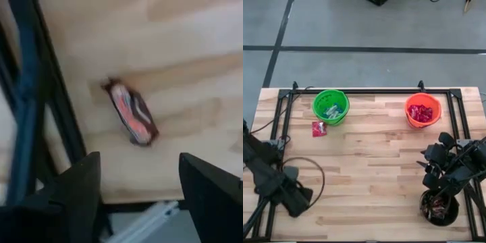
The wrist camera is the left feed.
[request] how far left or right do the fingers have to go to be in line with the black frame rail at (49,88)
Tell me briefly.
[reply] 3.4 inches left.
[request] Measured only along the gripper's pointing direction, how far away from the fingertips is the black frame rail at (49,88)? Tell me briefly.
[reply] That'd be 5.4 inches.
[request] Which direction along the image's vertical axis must the gripper shift to point at the black frame rail at (49,88)? Tell me briefly.
[reply] Direction: up.
